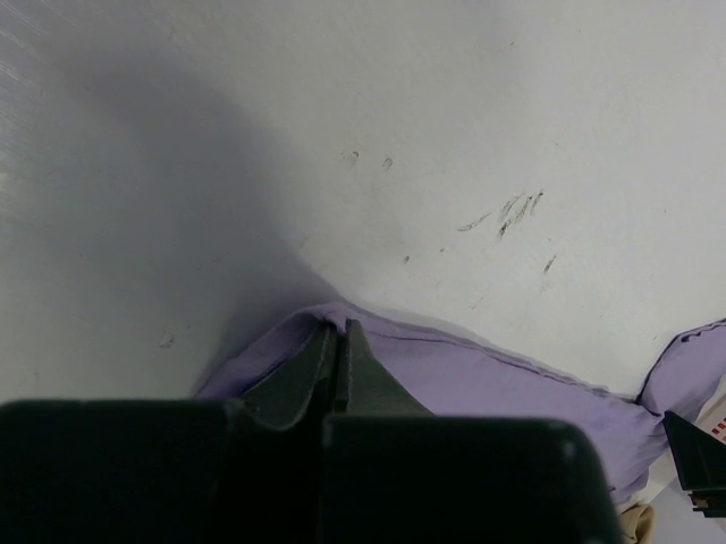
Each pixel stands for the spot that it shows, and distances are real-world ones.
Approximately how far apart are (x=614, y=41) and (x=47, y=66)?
17.9cm

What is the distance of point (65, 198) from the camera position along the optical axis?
105 millimetres

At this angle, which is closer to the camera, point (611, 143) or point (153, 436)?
point (153, 436)

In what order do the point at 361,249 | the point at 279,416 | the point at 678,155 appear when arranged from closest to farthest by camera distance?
1. the point at 279,416
2. the point at 361,249
3. the point at 678,155

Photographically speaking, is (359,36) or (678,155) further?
(678,155)

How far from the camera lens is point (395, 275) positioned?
0.563 ft

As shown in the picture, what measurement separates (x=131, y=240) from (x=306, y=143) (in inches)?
2.15

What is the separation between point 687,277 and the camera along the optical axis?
1.033 feet

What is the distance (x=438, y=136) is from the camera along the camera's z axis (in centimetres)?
14.7

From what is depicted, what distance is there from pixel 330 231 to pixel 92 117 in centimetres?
7.3

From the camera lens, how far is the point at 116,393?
140mm

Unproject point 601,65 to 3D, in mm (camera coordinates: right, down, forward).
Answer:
(91, -79, 165)

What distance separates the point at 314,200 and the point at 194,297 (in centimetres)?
4.7

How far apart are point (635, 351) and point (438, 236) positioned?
10.35 inches

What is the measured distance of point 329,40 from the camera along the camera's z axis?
11.5cm

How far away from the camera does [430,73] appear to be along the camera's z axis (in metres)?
0.133

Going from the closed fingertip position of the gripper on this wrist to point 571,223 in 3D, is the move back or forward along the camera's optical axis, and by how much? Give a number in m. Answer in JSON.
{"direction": "forward", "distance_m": 0.061}

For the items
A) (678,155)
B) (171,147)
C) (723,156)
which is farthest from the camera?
(723,156)

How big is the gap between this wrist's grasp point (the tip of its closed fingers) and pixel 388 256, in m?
0.033

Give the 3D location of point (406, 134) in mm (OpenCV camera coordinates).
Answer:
(14, -45, 141)

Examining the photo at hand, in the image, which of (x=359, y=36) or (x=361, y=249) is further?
(x=361, y=249)

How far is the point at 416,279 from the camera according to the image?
0.179 m

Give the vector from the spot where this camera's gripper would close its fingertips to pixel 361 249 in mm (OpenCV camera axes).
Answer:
(6, -27, 8)

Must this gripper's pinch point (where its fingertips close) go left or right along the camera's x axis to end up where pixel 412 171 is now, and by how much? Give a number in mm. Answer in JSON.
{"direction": "right", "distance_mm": 23}

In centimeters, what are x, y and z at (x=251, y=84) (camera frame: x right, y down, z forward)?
(-2.8, -4.8, 11.1)

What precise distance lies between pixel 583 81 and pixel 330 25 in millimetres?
106

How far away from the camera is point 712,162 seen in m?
0.245
